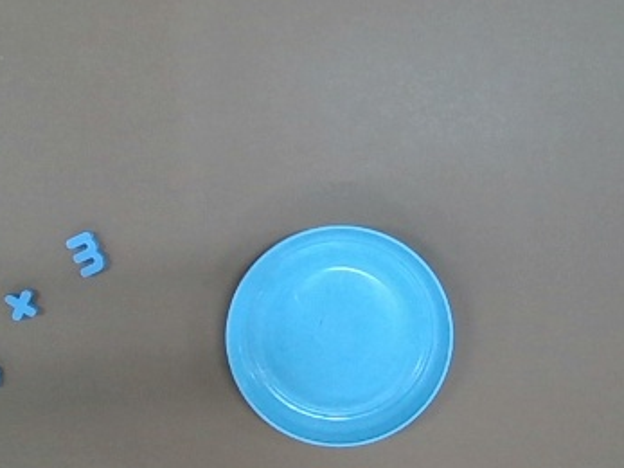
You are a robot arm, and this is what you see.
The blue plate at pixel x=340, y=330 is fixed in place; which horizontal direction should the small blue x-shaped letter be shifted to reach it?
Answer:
right
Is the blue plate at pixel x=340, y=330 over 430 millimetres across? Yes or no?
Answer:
No
